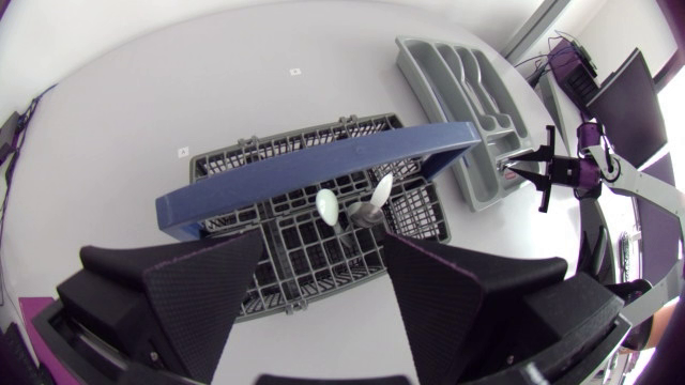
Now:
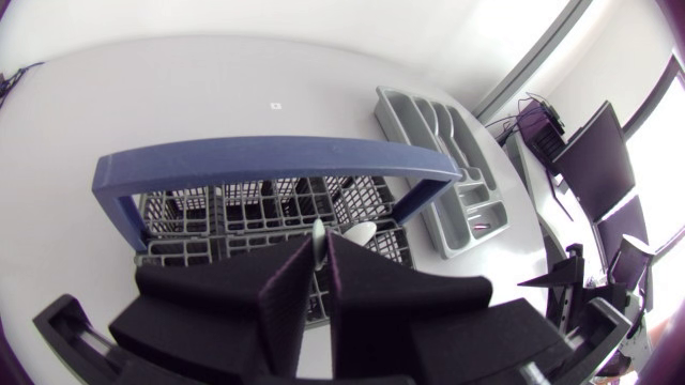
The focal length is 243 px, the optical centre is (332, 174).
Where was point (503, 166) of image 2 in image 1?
[534, 110]
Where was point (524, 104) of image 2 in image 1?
[555, 42]
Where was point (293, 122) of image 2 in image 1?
[314, 85]
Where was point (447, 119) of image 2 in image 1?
[473, 63]
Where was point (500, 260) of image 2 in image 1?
[531, 207]
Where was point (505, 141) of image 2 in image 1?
[538, 80]
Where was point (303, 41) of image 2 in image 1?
out of view
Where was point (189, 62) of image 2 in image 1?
[201, 45]
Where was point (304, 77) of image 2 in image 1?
[320, 36]
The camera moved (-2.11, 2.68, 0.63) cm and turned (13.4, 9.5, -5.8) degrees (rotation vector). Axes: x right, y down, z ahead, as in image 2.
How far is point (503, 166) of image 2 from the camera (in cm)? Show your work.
Match in image 1: (534, 110)
Lens distortion: too large to triangulate
Estimated depth ~ 68.0 cm
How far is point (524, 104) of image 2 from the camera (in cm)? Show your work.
Match in image 1: (555, 42)
Lens distortion: too large to triangulate
Estimated depth ~ 107.6 cm
